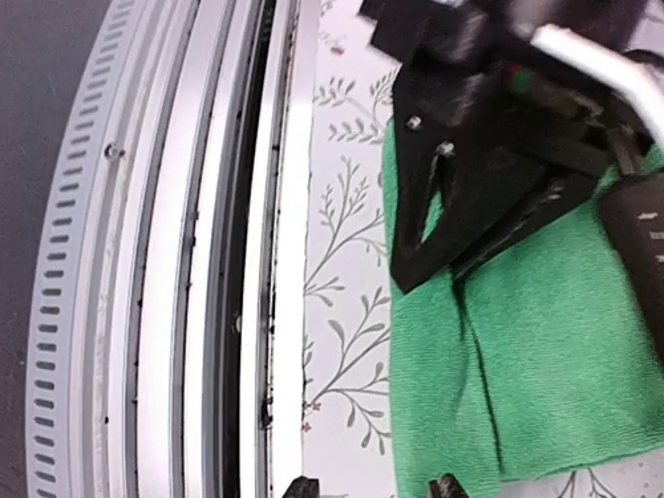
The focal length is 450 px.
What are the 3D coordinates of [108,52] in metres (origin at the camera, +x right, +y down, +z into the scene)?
(-0.164, -0.142, 0.282)

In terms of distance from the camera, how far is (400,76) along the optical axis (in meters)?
0.149

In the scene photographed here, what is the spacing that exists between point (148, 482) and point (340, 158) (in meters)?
0.193

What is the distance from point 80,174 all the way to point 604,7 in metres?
0.282

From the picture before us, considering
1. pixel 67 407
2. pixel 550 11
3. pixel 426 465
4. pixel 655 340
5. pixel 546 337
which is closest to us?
pixel 655 340

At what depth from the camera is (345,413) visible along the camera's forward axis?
190mm

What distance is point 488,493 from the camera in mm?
142

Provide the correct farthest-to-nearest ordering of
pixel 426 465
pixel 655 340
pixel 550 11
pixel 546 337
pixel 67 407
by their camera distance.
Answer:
pixel 67 407
pixel 546 337
pixel 426 465
pixel 550 11
pixel 655 340

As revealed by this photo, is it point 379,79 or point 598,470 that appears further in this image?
point 379,79

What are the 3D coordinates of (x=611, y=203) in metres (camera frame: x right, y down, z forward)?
(0.062, -0.010, 0.087)

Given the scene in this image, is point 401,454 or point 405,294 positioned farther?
point 405,294

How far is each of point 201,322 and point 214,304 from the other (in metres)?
0.012

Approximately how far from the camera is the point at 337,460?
0.185 meters

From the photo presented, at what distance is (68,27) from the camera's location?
1.006ft

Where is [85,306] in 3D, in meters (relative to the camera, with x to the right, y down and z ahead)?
(-0.139, 0.031, 0.228)

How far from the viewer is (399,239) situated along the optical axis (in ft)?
0.559

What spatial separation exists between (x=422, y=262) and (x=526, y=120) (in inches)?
2.69

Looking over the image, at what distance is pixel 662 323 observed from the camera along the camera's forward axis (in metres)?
0.075

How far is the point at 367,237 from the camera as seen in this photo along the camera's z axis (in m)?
0.210

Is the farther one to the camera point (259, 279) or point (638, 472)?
point (259, 279)

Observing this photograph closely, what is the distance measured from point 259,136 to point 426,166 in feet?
0.397

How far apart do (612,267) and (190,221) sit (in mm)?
207

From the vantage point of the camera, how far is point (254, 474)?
0.678ft
